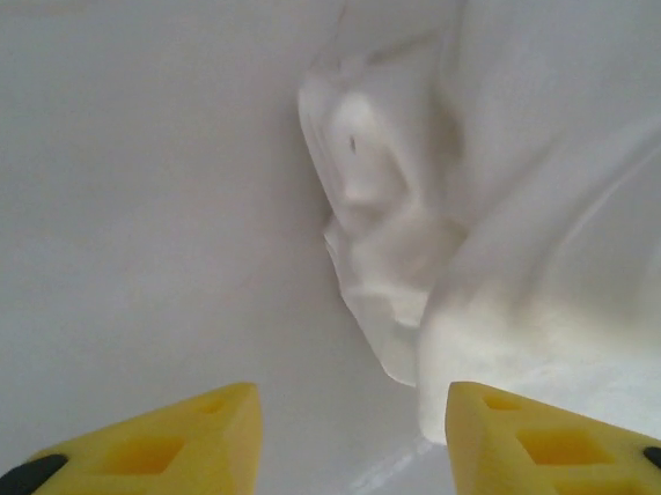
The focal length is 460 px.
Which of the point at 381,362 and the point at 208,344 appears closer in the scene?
the point at 208,344

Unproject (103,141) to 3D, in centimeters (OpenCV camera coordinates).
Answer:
(-10.7, -5.0, 21.6)

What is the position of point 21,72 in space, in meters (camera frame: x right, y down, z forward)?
(-0.140, -0.080, 0.208)

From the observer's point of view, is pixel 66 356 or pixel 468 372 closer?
pixel 468 372

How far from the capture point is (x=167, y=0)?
0.786 ft

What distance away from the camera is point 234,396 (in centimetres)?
8.5

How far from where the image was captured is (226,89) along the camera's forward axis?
0.244 meters

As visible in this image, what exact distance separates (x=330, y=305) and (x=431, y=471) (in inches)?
4.22

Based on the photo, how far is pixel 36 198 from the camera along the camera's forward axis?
0.661 feet

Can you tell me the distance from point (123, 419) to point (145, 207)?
9.5 cm

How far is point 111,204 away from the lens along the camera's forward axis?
0.213 meters

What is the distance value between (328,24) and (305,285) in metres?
0.162

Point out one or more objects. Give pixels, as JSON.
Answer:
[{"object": "t-shirt", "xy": [381, 202]}]

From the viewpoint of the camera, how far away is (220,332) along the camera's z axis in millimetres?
220

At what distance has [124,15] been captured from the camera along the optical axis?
0.753ft

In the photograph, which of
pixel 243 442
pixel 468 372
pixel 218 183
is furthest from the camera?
pixel 218 183

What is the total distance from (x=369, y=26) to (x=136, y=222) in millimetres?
191

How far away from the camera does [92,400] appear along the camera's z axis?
7.69 inches
